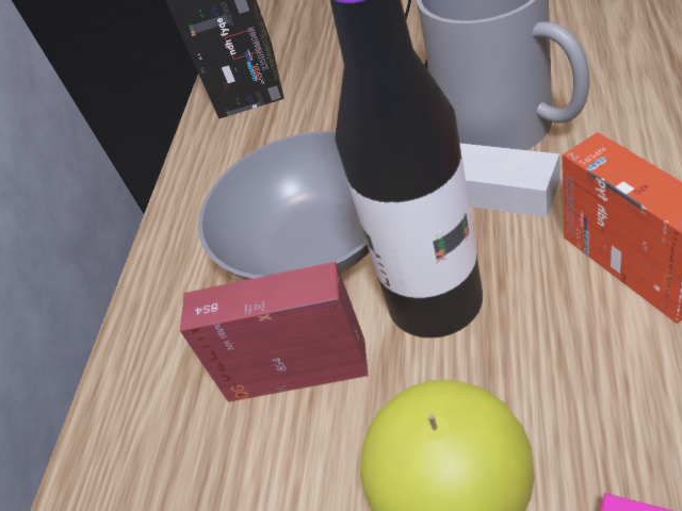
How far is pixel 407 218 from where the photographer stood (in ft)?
1.191

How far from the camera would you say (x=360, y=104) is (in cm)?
32.9

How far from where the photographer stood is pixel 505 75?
475 millimetres

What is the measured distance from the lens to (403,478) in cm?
31.2

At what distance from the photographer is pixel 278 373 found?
423 mm

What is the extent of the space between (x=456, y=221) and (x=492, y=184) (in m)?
0.110

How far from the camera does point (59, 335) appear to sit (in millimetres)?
1008

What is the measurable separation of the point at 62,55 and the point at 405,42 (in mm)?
2504

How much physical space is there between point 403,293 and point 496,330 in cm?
6.4

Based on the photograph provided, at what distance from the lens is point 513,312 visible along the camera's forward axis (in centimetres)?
43.7

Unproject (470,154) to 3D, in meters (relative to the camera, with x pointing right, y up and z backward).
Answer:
(0.088, 0.069, -0.499)

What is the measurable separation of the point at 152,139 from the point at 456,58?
1720 millimetres

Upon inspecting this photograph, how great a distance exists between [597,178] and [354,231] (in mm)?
173

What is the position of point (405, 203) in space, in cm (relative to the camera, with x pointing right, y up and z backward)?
(3.1, 2.5, -35.5)

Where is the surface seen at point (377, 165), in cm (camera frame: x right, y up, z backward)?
(1.7, 4.2, -34.0)

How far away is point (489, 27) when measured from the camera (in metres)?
0.449

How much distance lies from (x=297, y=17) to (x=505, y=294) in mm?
410

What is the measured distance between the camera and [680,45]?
56.3cm
